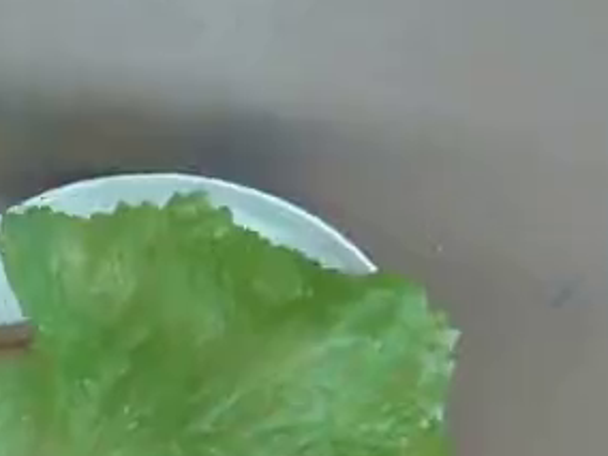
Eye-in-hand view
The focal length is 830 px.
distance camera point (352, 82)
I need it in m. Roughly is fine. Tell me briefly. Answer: Point (352, 82) lies at roughly 0.27 m from the camera.
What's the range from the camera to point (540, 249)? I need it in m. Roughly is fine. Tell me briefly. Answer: The camera is separated from point (540, 249) by 0.29 m.
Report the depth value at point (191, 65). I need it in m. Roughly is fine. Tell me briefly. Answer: The z-distance from the camera to point (191, 65) is 0.26 m.
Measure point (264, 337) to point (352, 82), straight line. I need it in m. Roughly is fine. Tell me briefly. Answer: The estimated distance from point (352, 82) to point (264, 337) is 0.15 m.
